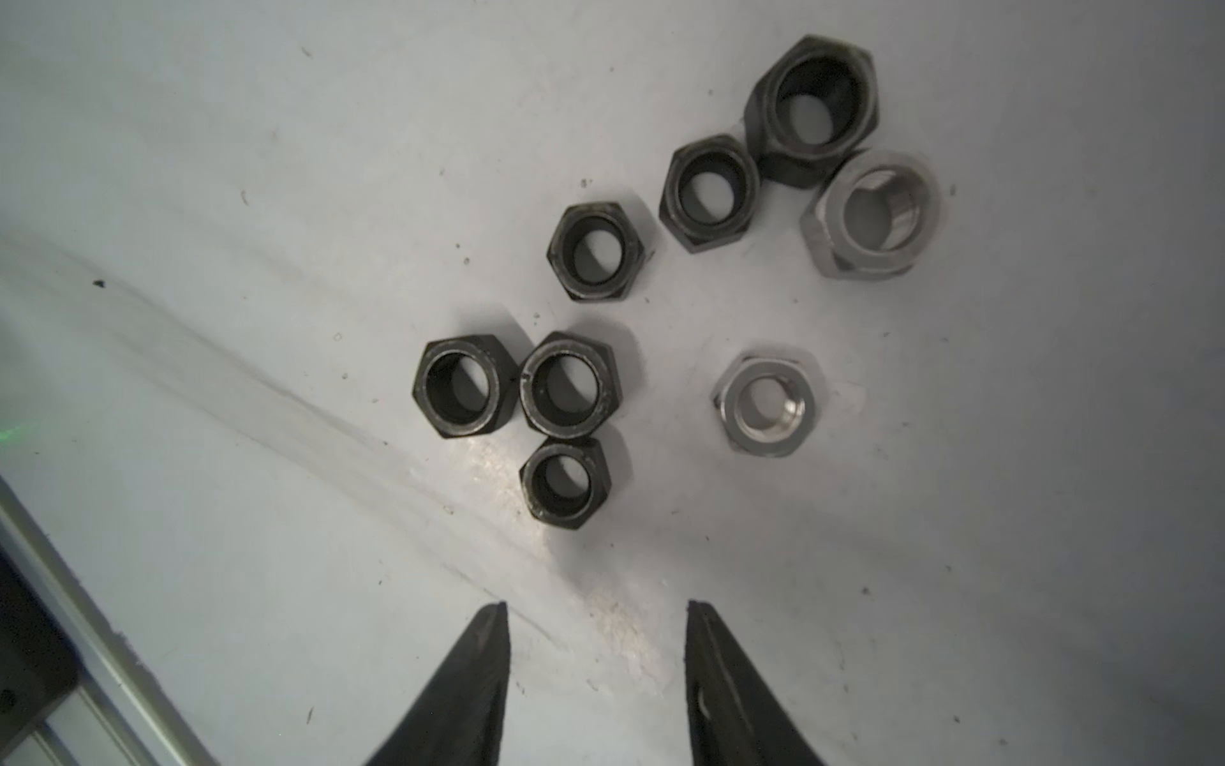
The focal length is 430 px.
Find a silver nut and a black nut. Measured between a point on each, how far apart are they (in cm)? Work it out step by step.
Silver nut: at (890, 177), depth ≈ 9.1 cm
Black nut: at (827, 70), depth ≈ 8.9 cm
Gap across the image ≈ 2.5 cm
Depth gap = 9.1 − 8.9 = 0.2 cm
Distance = √(gap across the image² + depth gap²) = √(2.5² + 0.2²) = 2.5 cm
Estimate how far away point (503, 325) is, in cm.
11.3
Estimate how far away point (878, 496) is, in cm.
10.5
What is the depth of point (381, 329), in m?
0.12
